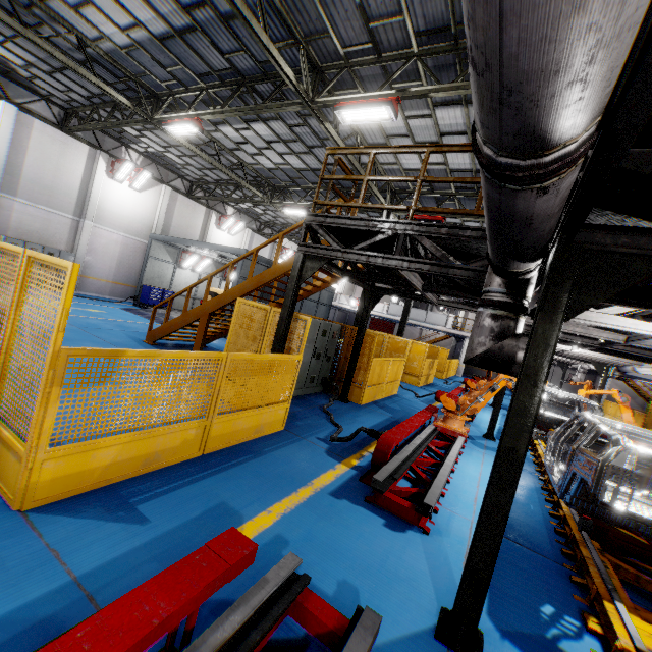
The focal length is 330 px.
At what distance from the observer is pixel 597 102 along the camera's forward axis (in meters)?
1.15

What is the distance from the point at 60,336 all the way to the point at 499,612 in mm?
4832

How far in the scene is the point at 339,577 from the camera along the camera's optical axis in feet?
10.1

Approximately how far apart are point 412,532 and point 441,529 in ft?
1.72

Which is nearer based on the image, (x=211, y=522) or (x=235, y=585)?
(x=235, y=585)

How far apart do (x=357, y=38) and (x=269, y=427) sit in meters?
9.38

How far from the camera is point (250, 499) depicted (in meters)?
3.90

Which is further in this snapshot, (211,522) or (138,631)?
(211,522)

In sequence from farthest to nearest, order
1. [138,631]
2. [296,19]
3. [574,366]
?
1. [574,366]
2. [296,19]
3. [138,631]

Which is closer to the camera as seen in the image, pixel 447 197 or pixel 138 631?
pixel 138 631

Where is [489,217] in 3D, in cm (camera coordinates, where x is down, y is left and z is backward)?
(-74, -112, -224)

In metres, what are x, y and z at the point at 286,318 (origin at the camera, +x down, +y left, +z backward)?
(-0.15, 0.75, -6.26)

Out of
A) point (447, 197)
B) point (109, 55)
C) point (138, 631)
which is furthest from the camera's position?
point (447, 197)

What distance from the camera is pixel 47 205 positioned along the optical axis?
54.8 feet

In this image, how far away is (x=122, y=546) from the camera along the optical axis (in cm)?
280

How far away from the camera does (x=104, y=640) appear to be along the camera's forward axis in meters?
1.54

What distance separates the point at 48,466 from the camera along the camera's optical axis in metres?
3.00

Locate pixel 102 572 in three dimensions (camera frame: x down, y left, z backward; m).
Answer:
(1.91, 1.73, -2.53)

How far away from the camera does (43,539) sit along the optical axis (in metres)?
2.67

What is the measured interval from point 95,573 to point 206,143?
16.8 meters

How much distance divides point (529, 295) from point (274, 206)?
731 inches

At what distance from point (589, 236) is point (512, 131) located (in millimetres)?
1930

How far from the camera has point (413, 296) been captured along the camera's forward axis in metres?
9.21
